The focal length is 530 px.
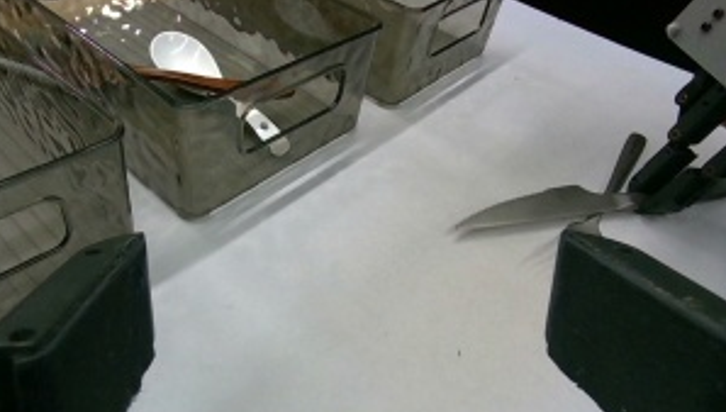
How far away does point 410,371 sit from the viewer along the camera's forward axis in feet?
0.81

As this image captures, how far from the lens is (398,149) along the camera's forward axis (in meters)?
0.37

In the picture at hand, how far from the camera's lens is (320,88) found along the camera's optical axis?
13.86 inches

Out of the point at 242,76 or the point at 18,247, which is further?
the point at 242,76

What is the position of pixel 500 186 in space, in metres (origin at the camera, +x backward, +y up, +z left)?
(-0.362, 0.013, -0.090)

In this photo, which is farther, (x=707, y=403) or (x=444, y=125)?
(x=444, y=125)

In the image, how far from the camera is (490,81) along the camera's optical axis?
464mm

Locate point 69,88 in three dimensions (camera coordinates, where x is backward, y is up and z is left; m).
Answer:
(-0.232, 0.054, 0.135)

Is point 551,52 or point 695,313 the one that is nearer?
point 695,313

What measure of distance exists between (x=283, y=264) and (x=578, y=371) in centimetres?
20.3

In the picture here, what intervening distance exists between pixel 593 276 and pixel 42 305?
0.269ft

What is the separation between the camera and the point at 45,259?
21.4cm

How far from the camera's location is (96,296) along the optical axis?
7.3 cm

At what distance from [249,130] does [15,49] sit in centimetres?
12.7

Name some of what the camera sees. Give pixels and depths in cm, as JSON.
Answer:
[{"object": "blade", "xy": [537, 208], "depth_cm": 34.9}]

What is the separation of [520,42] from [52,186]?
0.46m

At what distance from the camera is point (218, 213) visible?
29.4 cm

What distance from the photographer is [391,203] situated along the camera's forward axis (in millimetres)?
329
